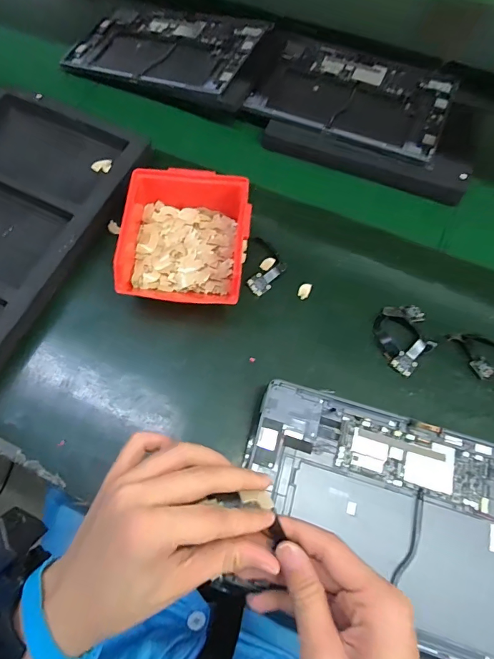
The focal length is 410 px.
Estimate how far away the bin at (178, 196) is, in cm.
43.2
